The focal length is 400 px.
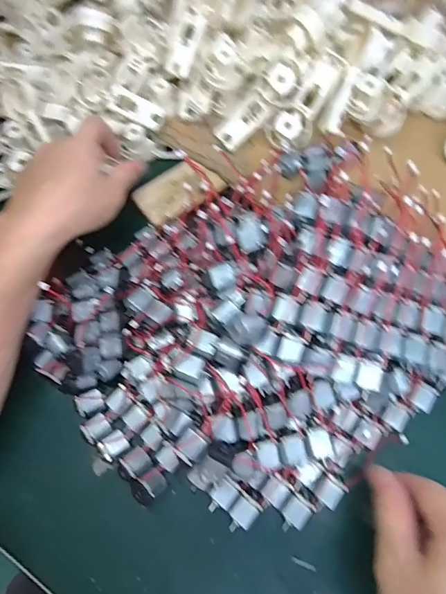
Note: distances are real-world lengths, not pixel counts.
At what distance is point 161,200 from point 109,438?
218 mm

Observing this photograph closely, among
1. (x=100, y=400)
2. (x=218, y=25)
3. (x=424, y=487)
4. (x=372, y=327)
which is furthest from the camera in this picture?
(x=218, y=25)

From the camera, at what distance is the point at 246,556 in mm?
297

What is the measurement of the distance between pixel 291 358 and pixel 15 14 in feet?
1.64

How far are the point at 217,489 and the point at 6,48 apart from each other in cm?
53.2

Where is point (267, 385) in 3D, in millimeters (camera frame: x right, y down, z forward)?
(33, 64, 296)

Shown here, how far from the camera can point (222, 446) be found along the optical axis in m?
0.27

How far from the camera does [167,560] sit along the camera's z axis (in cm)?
29.8

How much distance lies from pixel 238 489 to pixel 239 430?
48 millimetres

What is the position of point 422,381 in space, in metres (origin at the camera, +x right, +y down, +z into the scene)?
(0.157, 0.066, 0.319)

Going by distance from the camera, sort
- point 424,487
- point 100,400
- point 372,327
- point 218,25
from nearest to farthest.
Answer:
1. point 424,487
2. point 372,327
3. point 100,400
4. point 218,25

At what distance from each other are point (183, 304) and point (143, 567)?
0.20 m

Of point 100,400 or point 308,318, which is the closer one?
point 308,318

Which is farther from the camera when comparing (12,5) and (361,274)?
(12,5)

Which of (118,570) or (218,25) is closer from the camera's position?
(118,570)

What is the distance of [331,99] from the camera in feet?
1.23

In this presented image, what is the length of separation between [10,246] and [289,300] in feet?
0.66

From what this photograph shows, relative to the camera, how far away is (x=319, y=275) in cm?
29.3

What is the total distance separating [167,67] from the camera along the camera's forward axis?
0.39m

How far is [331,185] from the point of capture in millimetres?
368

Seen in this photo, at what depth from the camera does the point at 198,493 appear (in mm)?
308

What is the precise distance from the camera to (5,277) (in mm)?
284

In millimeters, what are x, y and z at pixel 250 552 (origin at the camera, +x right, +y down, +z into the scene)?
(20, 188, 297)
